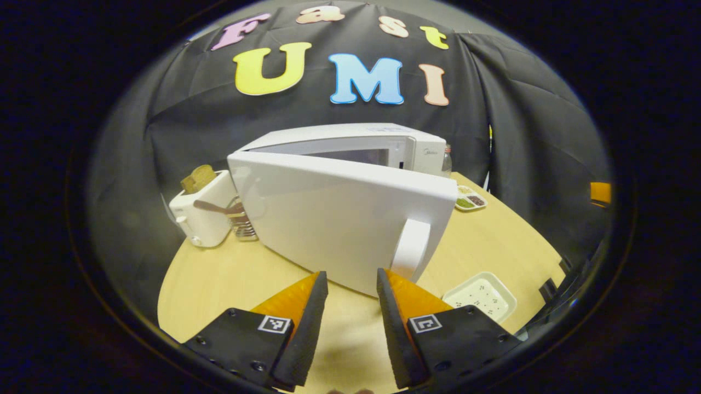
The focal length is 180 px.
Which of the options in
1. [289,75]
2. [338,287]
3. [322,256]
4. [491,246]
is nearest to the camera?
[322,256]

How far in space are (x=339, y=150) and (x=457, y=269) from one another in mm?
381

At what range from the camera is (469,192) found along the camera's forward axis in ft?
1.906

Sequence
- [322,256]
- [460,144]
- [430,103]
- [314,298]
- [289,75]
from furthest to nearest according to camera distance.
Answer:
[460,144]
[430,103]
[289,75]
[322,256]
[314,298]

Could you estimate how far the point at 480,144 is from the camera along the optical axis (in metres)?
0.823

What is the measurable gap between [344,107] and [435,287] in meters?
0.808

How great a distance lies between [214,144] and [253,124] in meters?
0.205

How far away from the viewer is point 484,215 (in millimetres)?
470

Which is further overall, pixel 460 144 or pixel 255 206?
pixel 460 144

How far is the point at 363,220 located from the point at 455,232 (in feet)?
1.243

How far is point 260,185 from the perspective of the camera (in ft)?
0.805

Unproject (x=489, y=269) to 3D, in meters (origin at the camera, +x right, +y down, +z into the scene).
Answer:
(0.334, 0.187, 0.287)

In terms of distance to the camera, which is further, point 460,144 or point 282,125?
point 460,144

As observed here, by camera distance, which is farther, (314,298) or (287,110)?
(287,110)

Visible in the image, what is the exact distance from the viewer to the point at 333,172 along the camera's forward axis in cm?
16.7

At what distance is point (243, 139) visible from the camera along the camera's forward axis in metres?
0.602

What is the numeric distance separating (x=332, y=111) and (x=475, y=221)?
2.442ft

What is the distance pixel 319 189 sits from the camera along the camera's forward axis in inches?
7.31

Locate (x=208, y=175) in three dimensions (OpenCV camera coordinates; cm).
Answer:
(-43.0, -8.9, 39.6)

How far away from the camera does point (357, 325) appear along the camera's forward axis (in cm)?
22.3

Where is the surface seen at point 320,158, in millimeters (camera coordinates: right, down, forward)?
(-34, -55, 193)

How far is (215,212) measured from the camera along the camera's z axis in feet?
1.240

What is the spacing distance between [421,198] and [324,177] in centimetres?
9.7
